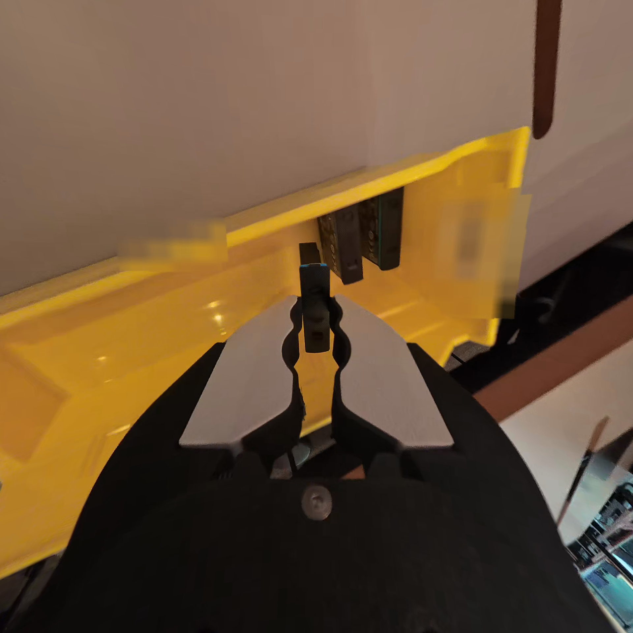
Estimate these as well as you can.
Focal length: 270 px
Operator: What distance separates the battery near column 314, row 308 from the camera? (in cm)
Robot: 13.7cm
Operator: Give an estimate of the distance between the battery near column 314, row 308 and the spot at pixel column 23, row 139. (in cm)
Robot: 16.1cm
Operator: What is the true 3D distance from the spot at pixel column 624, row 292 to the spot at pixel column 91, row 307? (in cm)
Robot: 47.6cm
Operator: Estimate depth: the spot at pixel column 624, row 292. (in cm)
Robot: 27.6cm
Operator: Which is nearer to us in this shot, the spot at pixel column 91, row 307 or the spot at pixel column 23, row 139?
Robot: the spot at pixel column 23, row 139
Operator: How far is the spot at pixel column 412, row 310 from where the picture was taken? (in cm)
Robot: 18.1cm
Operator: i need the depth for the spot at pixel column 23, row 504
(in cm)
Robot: 14.0cm
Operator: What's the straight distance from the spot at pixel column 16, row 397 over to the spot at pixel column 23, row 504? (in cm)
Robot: 6.3cm
